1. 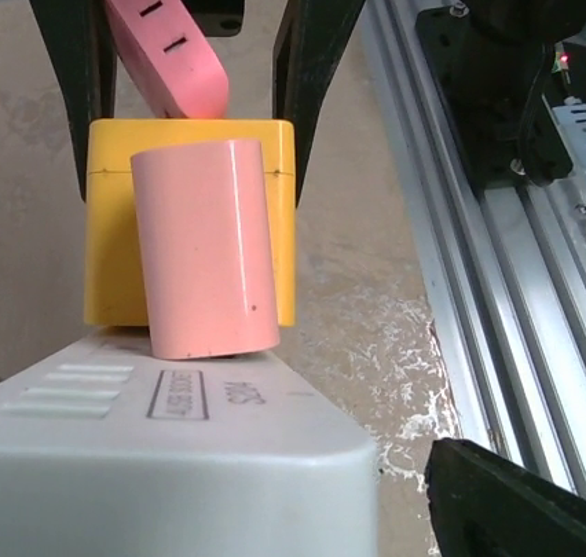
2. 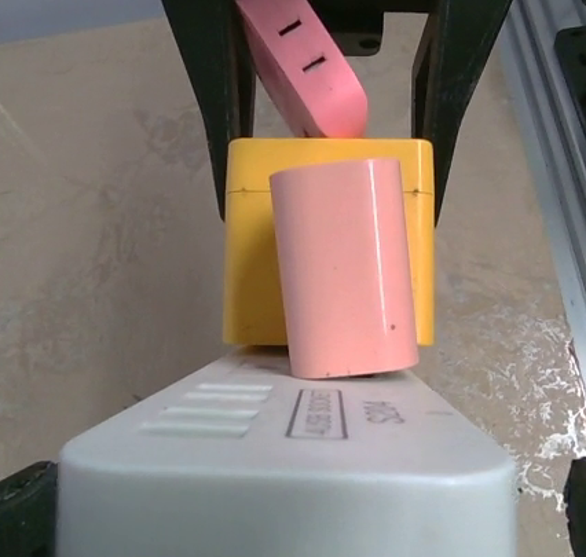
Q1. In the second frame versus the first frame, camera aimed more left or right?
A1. left

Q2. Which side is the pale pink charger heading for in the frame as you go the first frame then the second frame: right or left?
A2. right

